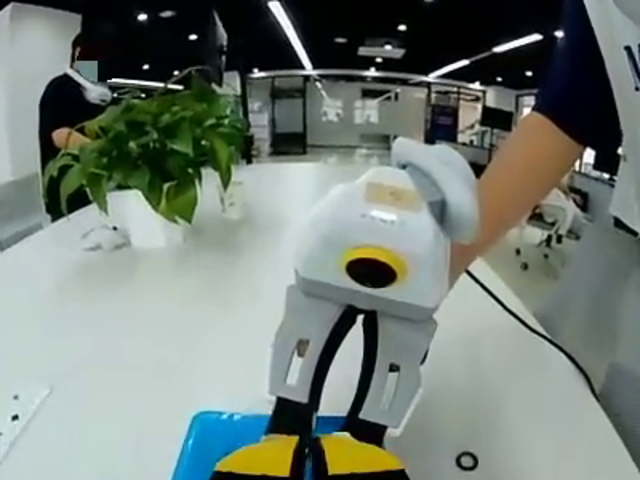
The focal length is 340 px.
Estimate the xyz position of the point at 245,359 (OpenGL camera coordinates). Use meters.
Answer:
(-0.075, -0.119, -0.316)

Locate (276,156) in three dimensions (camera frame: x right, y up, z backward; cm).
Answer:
(-74.2, 146.3, -566.8)

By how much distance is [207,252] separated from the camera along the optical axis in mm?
586

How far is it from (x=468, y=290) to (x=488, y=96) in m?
6.465

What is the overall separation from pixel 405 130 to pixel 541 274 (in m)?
4.224

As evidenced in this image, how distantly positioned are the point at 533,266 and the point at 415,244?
2.717 metres

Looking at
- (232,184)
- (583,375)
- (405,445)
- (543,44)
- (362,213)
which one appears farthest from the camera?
(543,44)

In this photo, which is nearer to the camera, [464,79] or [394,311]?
[394,311]

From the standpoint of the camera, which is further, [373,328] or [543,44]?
[543,44]

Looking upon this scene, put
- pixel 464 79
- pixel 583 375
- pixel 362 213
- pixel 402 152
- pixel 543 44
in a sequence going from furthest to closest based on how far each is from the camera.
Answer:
pixel 464 79 → pixel 543 44 → pixel 583 375 → pixel 402 152 → pixel 362 213

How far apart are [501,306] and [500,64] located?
19.556 ft

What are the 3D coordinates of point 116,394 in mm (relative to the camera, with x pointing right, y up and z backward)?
(-195, -141, -252)

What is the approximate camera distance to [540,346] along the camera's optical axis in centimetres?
32.5

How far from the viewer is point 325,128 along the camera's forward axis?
19.207 ft

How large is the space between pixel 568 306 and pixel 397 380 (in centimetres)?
34.0

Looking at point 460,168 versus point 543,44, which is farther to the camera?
point 543,44

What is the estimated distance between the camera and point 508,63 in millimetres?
4470

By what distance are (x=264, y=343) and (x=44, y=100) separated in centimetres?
140.6

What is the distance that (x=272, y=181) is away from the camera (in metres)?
1.239

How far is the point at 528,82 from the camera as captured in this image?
479.2cm

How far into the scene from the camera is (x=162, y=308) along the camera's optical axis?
40.3 cm

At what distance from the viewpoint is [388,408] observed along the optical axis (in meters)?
0.154

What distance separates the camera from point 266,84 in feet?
18.392
